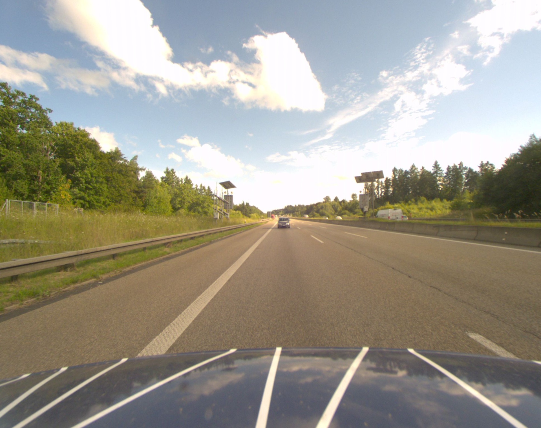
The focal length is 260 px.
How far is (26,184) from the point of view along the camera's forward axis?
4361 centimetres

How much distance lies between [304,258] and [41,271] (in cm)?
772

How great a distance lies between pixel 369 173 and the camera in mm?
32962

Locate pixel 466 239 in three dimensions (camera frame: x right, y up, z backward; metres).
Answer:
(11.41, -1.49, -14.47)

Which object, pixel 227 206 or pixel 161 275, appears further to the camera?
pixel 227 206

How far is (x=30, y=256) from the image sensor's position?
8846mm

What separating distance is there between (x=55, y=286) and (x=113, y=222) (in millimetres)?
12148

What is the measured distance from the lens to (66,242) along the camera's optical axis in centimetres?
1084

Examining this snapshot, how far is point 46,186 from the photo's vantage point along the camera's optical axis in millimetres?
43355

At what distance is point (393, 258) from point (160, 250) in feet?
33.9

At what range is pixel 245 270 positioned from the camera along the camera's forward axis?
8.11 m

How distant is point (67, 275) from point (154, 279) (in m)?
2.24

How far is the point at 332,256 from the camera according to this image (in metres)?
10.3

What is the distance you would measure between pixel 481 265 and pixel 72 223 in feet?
61.1

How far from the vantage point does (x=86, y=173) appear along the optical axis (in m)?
50.4

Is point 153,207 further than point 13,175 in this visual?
Yes

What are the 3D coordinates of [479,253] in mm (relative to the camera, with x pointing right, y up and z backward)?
(8480, -1604, -10011)

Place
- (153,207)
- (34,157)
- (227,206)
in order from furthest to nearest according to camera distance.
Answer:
(153,207) → (34,157) → (227,206)

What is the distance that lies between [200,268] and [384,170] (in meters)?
29.5

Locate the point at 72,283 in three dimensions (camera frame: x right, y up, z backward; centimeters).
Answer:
(-495, -176, -660)

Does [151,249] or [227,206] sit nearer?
[151,249]

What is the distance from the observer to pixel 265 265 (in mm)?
9050

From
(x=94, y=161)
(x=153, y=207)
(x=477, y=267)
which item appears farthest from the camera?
(x=153, y=207)
